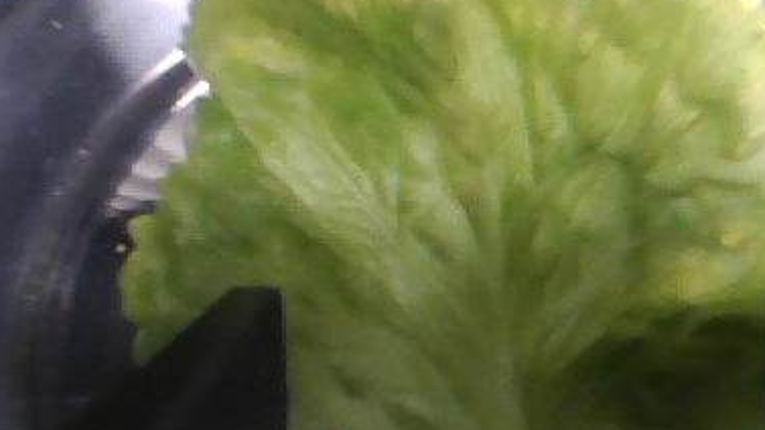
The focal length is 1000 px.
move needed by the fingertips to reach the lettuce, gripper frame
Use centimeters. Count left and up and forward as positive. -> (+0.0, +1.8, +1.2)
